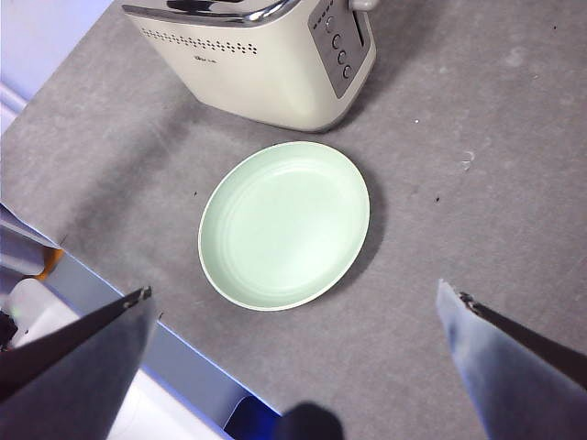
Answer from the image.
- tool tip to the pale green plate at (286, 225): 33cm
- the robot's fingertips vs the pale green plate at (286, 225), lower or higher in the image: lower
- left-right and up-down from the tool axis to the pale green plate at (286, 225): left 2cm, then down 10cm
